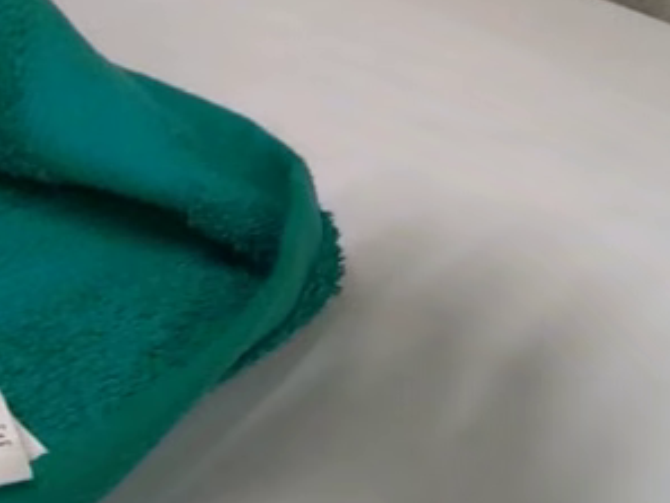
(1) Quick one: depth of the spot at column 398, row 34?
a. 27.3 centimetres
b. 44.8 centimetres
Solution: b.
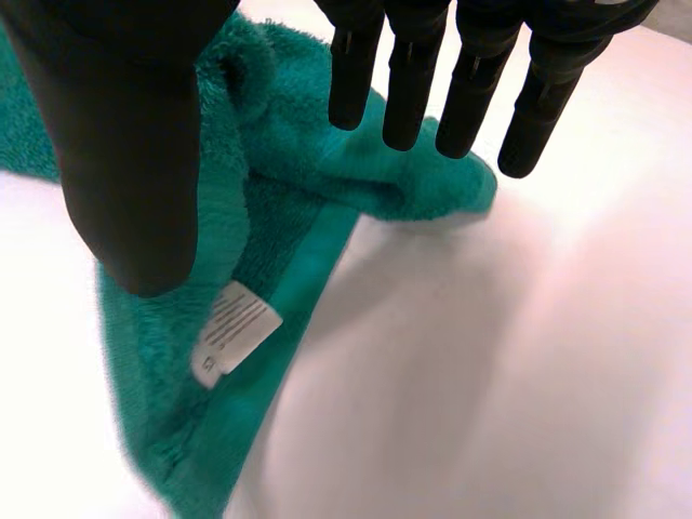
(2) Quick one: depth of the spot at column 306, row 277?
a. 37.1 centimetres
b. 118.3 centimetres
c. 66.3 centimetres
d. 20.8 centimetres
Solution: d.
